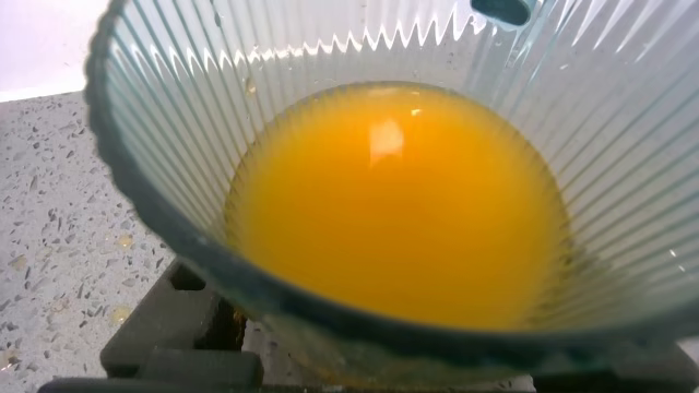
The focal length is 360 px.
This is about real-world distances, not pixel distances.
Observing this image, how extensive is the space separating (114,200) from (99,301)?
4.6cm

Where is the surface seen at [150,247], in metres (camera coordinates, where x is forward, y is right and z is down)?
(0.142, -0.079, 0.019)

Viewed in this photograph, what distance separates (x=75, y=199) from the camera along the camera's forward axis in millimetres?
154

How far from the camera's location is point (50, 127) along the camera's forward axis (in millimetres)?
177

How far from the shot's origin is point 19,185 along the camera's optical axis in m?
0.16

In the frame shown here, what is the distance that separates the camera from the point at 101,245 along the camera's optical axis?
14.2 cm

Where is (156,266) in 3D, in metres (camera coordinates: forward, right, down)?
(0.138, -0.074, 0.026)

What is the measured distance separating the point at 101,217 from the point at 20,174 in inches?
2.00

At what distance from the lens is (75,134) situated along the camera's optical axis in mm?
175

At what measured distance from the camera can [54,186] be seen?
0.16 metres

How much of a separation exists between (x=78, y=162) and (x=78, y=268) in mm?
57

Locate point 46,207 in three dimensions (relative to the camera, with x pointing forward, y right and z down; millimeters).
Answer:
(151, -129, 3)

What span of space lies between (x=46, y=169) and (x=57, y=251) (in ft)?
0.16

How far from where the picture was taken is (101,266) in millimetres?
137

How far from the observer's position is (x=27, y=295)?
0.13 metres

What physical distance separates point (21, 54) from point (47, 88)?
0.02 meters

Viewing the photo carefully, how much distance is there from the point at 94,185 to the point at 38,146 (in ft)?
0.14

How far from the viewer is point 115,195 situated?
155 mm
